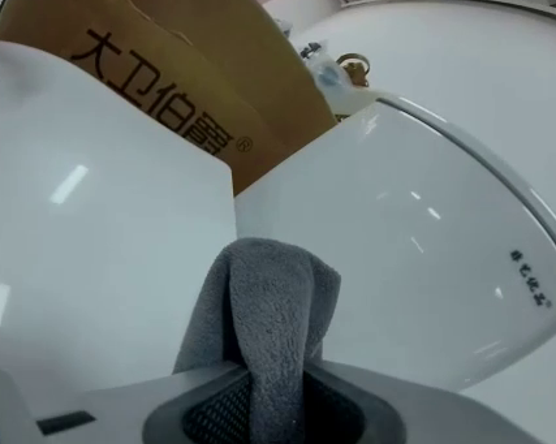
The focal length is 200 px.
Operator: Work out how far the cloth at (264,320) is from the camera's viewpoint. Measure in metres. Reply in plain English.
Robot: Depth: 0.086 m.
Operator: Which of the spot at pixel (255,177) and the spot at pixel (429,206) is at the greater distance from the camera? Reply in plain English.
Robot: My answer is the spot at pixel (255,177).
Operator: Which sits closer to the camera, the spot at pixel (426,195) or the spot at pixel (382,103), in this frame? Reply in plain English.
Robot: Pretty sure it's the spot at pixel (426,195).
Operator: Looking at this photo, would you say the spot at pixel (349,185) is nearer to the camera than the spot at pixel (264,164)? Write 1 for yes and 0 for no.
Robot: 1
Operator: What's the camera's distance to the spot at pixel (393,335) (metres)? Reply in plain English.
Robot: Somewhere near 0.113 m.
Operator: how far between the cloth at (264,320) and the spot at pixel (429,206)
Measure in metres. Reply in plain English.
Robot: 0.164 m
